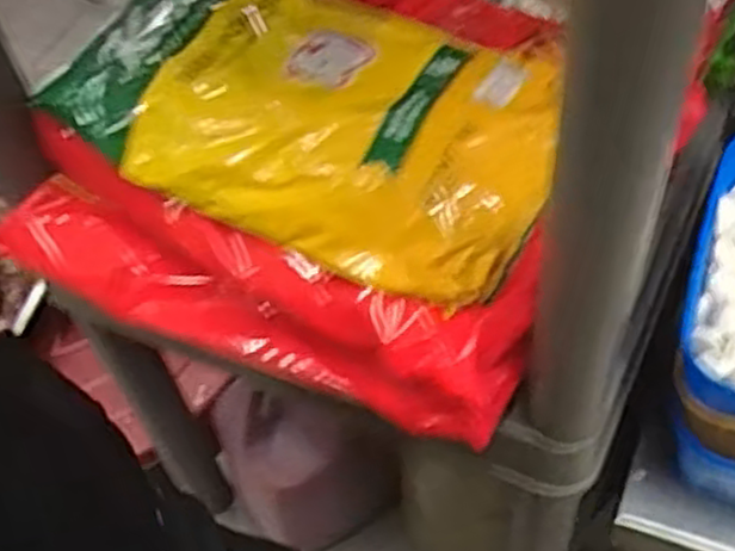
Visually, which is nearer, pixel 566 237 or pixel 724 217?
pixel 566 237

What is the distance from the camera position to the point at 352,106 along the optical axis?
17.38 inches

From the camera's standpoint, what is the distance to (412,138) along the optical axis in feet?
1.420

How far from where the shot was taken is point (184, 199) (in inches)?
18.70

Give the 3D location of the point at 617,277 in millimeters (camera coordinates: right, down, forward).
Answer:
(107, 1, 380)

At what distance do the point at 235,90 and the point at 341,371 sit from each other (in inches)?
5.96

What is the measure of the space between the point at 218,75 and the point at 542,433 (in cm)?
24.6

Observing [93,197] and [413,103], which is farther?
[93,197]

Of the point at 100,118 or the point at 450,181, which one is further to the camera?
the point at 100,118

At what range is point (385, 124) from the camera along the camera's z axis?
0.436 m

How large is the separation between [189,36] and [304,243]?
125mm

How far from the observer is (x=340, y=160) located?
1.447 feet

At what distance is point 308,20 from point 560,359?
22.0 cm

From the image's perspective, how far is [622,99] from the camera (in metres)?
0.307

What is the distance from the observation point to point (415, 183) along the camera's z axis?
42.9 centimetres

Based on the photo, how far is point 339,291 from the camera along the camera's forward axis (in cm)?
45.2

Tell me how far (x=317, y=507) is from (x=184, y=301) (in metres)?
0.343

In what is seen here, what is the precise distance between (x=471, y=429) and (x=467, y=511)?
0.337 m

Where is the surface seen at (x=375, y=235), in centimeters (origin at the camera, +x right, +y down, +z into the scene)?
(0.4, -1.9, 43.7)

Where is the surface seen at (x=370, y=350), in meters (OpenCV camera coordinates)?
(0.002, 0.037, 0.455)

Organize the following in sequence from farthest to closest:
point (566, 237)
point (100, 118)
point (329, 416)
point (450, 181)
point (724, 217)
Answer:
point (329, 416) > point (724, 217) > point (100, 118) > point (450, 181) > point (566, 237)

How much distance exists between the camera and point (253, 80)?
18.23 inches

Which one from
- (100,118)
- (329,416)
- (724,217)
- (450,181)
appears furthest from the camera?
(329,416)
